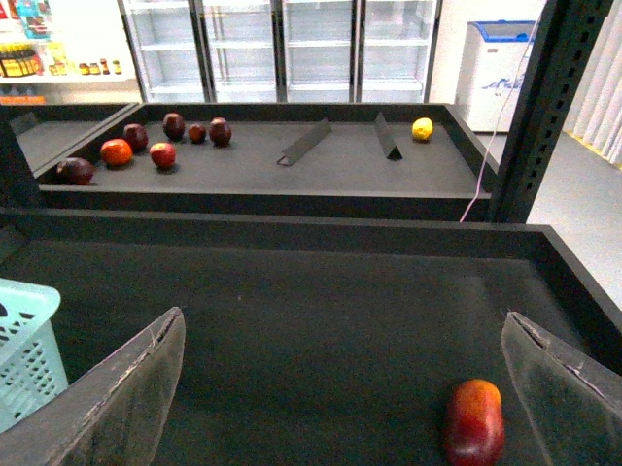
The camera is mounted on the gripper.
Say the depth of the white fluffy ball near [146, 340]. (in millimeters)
not visible
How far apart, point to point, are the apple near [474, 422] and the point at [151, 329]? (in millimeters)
472
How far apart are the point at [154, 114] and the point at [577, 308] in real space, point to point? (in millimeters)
1432
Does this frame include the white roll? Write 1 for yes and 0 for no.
0
